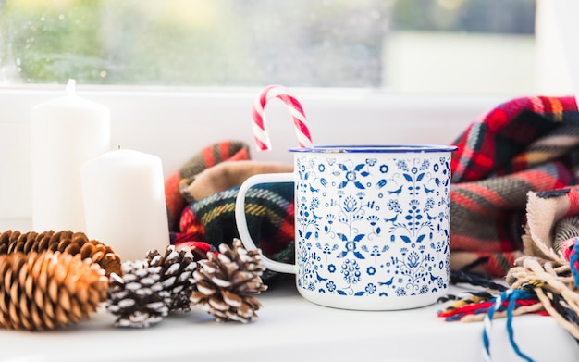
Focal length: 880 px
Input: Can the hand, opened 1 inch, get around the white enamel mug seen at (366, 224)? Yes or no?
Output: no
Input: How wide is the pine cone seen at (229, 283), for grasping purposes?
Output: 1.6 inches
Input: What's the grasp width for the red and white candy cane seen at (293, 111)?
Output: 1.5 inches
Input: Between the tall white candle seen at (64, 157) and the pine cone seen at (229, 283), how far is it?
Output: 5.7 inches
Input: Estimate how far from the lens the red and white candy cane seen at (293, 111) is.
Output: 20.8 inches
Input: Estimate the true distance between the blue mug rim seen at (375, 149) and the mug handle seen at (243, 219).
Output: 3.5 inches
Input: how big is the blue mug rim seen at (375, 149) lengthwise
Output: 3.4 inches
